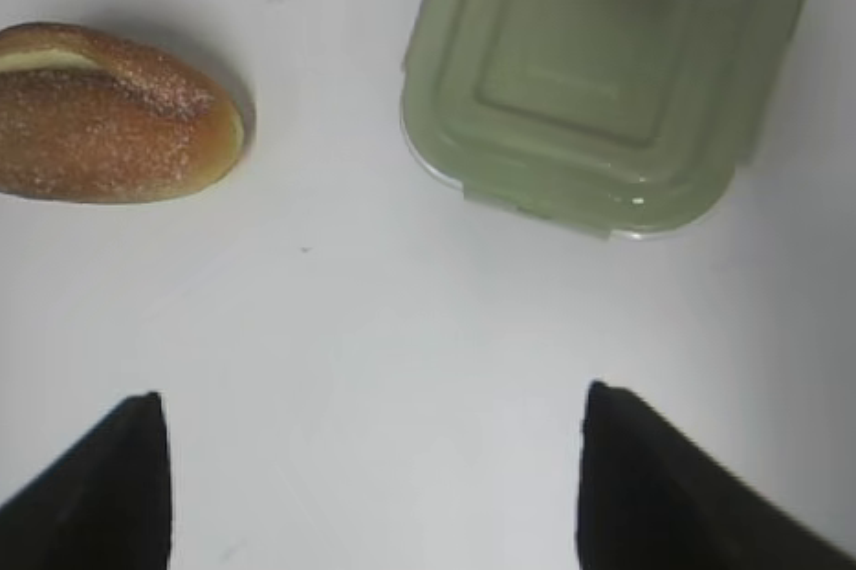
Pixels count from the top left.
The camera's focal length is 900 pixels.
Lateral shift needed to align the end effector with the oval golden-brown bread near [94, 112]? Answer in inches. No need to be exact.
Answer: 4 in to the left.
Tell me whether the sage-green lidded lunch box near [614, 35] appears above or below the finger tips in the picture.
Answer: Above.
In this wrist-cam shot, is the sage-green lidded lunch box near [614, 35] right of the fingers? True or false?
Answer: True.
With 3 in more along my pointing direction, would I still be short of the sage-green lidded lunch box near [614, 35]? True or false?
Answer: True.
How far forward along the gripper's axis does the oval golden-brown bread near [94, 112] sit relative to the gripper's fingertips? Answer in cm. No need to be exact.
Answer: 20 cm.
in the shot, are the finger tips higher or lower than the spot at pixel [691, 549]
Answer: Higher.
